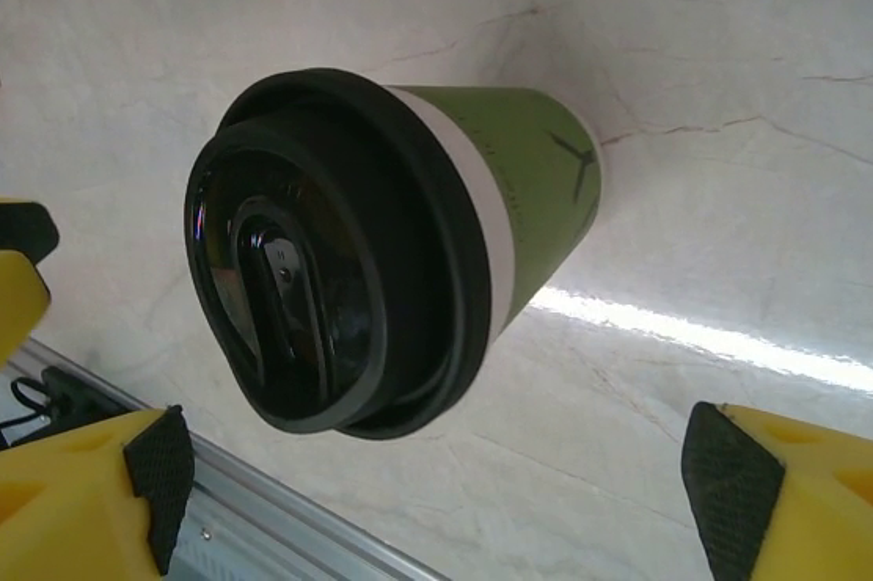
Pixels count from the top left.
1. If the image were flipped so that up becomes down, which side of the metal rail seen at <245, 534> would the cup seen at <536, 181> be on, left or right?
right
2. A rope from the camera is just long enough to reach the cup seen at <536, 181>. Would it reach the metal rail seen at <245, 534> too?
no
3. Someone ordered these by distance from the lens, farthest first: the metal rail seen at <245, 534>, then the cup seen at <536, 181>. Is that correct or wrong?
correct
4. Which of the cup seen at <536, 181> or the metal rail seen at <245, 534> leaves more empty space between itself and the bottom of the image?
the cup
5. To come at the metal rail seen at <245, 534> from its side facing away from the gripper, should you approach it from its left or right, in the camera's view?
left
6. If y grows downward from the top of the photo, does the cup seen at <536, 181> have a bigger y than the metal rail seen at <245, 534>?
no
